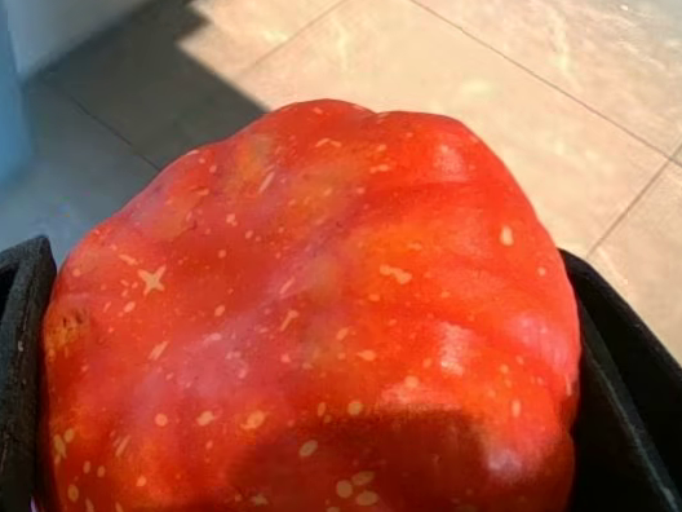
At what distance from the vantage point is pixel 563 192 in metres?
1.320

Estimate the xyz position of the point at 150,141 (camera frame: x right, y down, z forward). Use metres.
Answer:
(-0.290, -0.174, 1.251)

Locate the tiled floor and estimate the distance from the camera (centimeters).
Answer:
(552, 45), 149.5 centimeters

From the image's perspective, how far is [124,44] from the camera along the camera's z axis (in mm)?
1355

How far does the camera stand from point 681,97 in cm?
147.1

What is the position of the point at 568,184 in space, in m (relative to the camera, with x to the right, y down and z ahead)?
(0.335, -0.107, 1.332)

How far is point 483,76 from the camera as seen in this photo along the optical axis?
4.696 ft

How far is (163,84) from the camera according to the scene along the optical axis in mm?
1320

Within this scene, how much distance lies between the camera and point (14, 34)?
108.4cm

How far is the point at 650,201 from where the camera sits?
1.338m

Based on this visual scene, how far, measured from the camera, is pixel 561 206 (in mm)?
1301
